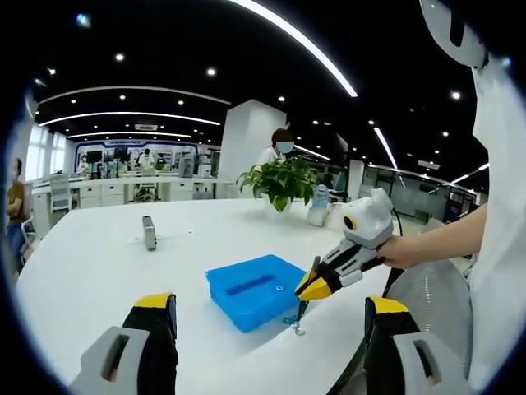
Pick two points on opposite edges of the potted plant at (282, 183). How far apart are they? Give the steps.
Actual size ~ 32.1 cm
Edge pixels: (253, 193), (314, 174)
Size in the image = sqrt((314 - 253)**2 + (193 - 174)**2) = 64 px
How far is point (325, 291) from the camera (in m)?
0.221
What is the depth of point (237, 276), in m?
0.322
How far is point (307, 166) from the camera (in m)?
0.830
